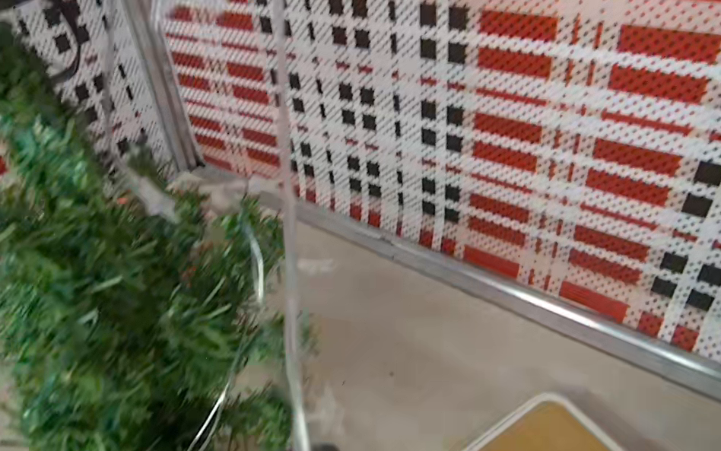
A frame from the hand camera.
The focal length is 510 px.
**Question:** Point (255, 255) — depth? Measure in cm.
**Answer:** 26.2 cm

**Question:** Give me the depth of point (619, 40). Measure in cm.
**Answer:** 44.0 cm

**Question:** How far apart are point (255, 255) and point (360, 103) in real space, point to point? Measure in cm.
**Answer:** 39.5 cm

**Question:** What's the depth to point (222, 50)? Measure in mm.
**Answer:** 689 mm

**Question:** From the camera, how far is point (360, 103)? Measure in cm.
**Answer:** 62.2 cm

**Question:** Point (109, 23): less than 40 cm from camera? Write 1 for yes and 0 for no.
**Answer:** 0

